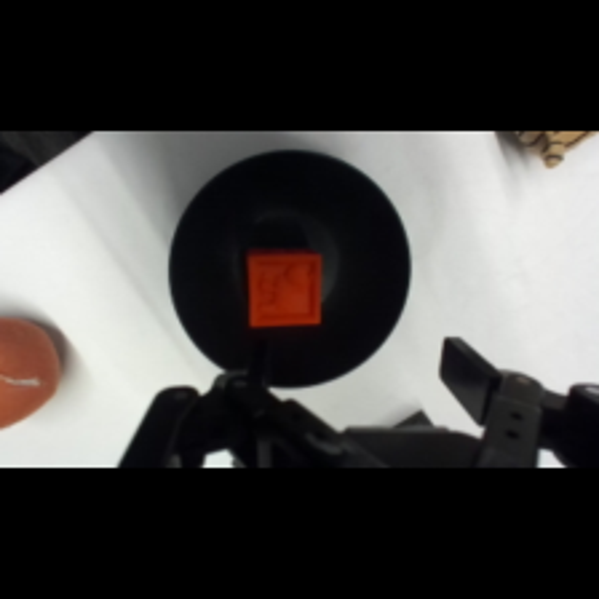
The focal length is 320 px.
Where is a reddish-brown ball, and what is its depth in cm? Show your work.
Position in the image: (28, 373)
Edge pixels: (30, 322), (30, 413)
Span in the image = 413 - 322 = 91 px
Physical span ≈ 7.3 cm
Depth = focal length * physical span / span in the image = 320 * 7.3 / 91 = 25.7 cm
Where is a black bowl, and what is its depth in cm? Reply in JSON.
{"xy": [215, 228], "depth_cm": 25.8}
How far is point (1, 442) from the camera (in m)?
0.319
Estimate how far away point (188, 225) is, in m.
0.224
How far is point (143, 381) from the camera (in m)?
0.312
